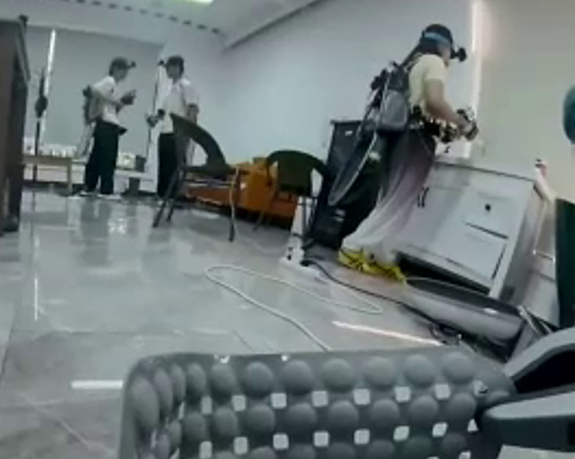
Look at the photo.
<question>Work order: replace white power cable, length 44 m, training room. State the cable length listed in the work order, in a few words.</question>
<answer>44 m</answer>
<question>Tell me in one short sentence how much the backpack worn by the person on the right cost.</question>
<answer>I can't tell what the backpack cost from a photo.</answer>
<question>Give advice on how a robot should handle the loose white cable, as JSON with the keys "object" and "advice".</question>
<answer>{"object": "white cable", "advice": "Lift it gently without tugging, and coil it loosely out of the walkway."}</answer>
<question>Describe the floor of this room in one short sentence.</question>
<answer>The floor is grey, shiny and reflective.</answer>
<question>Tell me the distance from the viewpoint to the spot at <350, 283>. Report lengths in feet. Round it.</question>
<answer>Around 5ft.</answer>
